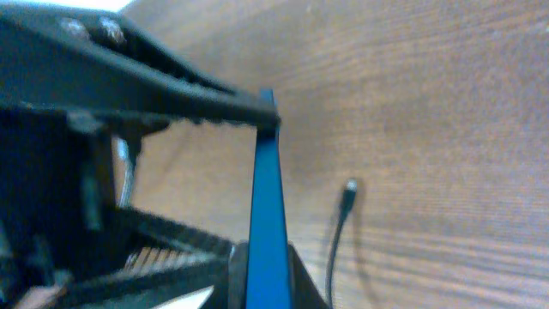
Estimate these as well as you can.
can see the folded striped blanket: NO.
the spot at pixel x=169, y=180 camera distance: 35.9cm.
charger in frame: YES.
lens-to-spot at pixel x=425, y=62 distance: 21.1cm.
